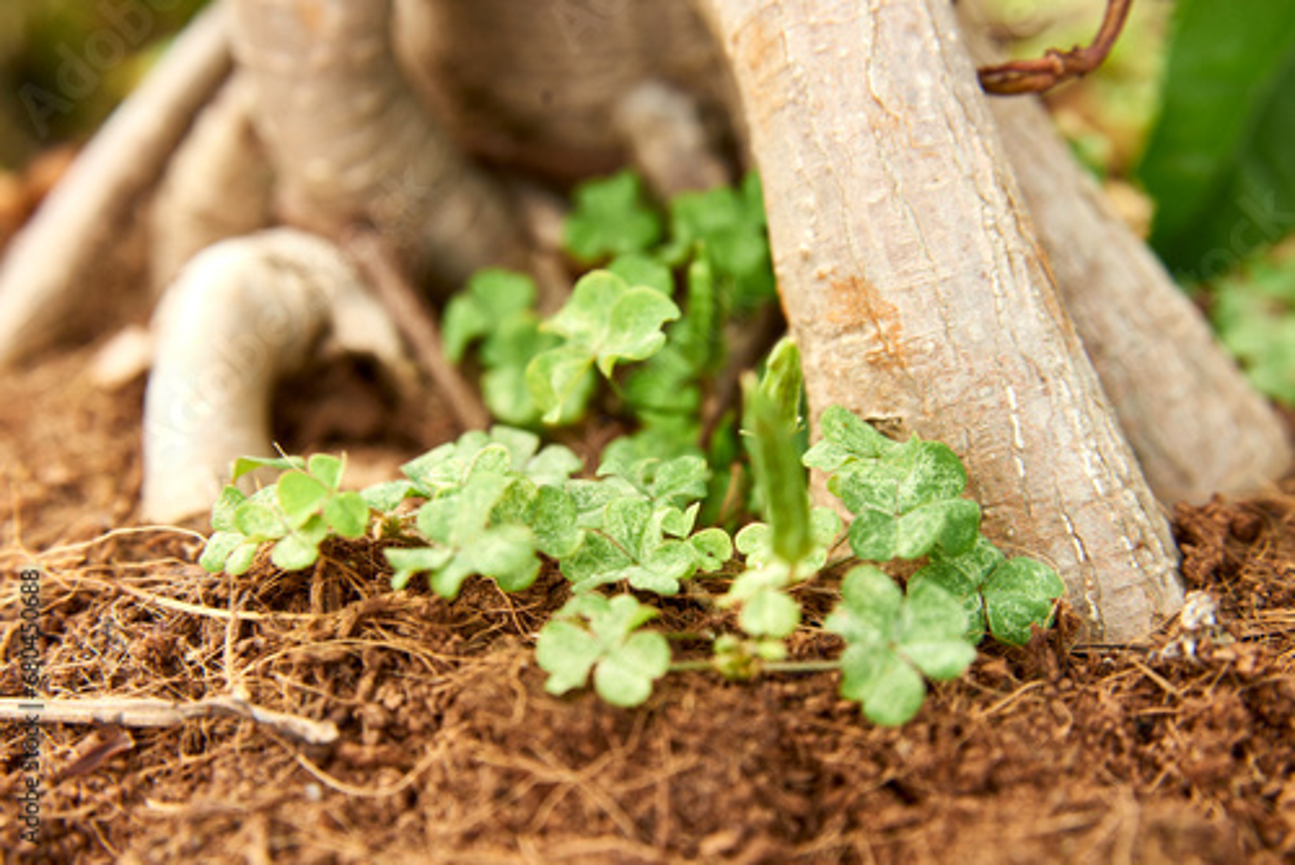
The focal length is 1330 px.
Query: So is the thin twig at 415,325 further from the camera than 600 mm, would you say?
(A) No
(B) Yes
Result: A
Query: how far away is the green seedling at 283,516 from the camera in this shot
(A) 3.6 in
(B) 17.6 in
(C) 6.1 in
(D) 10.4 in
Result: C
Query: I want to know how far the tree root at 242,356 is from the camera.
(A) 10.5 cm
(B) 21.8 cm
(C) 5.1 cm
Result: B
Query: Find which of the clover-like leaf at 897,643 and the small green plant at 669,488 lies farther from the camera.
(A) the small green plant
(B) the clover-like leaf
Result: A
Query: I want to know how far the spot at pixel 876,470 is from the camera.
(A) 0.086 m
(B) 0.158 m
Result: B
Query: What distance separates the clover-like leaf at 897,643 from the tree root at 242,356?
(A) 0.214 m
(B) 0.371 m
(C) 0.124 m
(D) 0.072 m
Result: C
